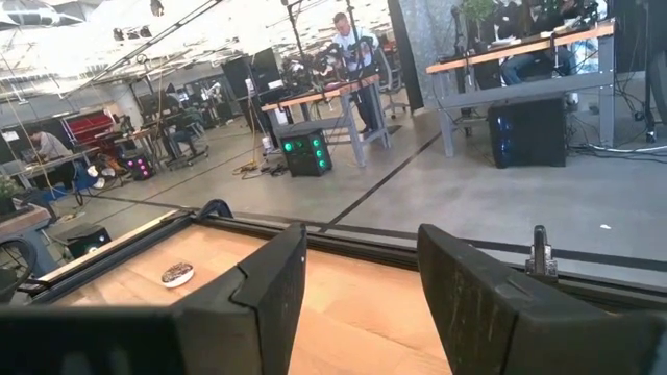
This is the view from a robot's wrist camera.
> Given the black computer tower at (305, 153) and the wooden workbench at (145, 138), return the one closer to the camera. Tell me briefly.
The black computer tower.
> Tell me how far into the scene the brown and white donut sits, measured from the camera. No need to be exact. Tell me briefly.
543 mm from the camera.
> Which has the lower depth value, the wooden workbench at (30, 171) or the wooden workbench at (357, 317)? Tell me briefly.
Should be the wooden workbench at (357, 317).
